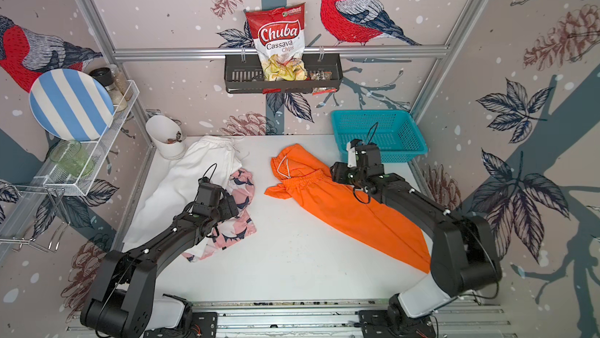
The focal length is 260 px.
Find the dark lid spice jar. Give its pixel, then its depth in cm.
(105, 75), 80.4 cm
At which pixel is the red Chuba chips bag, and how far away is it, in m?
(278, 34), 0.810 m
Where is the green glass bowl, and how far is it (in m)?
(69, 155), 0.704 m
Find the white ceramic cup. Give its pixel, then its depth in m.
(163, 131), 1.116 m
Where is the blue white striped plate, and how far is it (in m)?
(71, 104), 0.737 m
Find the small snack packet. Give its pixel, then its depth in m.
(315, 75), 0.924 m
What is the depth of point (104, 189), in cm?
93.9
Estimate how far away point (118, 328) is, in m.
0.414
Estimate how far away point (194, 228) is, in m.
0.616
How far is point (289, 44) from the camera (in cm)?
84.3
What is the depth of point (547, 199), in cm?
64.6
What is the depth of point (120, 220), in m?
1.019
